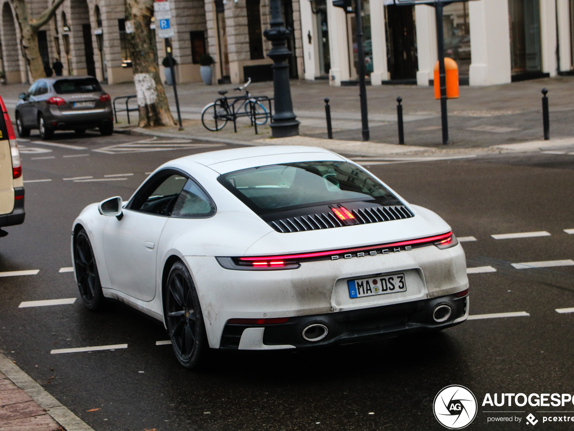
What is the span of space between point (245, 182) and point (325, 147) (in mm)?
12256

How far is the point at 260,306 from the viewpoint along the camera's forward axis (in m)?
4.71

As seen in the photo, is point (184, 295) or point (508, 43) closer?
point (184, 295)

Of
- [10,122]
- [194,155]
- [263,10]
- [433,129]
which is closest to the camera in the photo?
[194,155]

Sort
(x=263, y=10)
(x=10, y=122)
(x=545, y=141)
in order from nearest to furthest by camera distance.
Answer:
1. (x=10, y=122)
2. (x=545, y=141)
3. (x=263, y=10)

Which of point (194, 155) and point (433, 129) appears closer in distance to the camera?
point (194, 155)

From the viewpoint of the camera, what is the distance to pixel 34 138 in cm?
2569

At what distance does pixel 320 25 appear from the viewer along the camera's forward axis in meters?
38.7

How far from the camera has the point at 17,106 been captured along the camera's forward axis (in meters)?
26.2

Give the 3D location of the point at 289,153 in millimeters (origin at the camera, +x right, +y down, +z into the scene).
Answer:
(18, -429, 5974)

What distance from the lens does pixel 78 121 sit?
78.9ft

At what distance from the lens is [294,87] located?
3682 centimetres

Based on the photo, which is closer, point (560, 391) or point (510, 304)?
point (560, 391)

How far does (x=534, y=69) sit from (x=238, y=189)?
2654 centimetres

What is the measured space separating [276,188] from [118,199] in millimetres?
1554

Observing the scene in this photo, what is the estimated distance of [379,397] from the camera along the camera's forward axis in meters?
4.63

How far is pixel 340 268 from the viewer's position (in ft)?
15.4

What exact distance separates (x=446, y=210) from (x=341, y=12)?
1065 inches

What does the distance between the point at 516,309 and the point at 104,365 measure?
9.52 ft

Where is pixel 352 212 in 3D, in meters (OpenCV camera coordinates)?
(0.39, -0.02, 5.09)

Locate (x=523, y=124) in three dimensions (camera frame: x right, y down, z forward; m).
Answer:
(5.10, -1.95, 18.63)

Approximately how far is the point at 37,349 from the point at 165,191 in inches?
55.6

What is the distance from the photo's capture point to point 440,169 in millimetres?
13941
